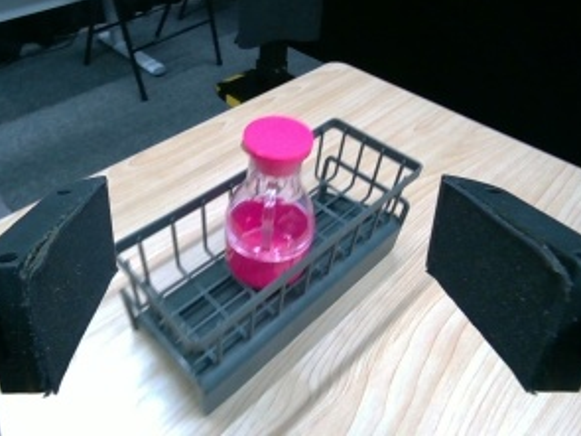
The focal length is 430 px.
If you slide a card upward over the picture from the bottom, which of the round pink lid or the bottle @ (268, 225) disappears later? the round pink lid
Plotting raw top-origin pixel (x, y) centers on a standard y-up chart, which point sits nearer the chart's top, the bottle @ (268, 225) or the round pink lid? the bottle
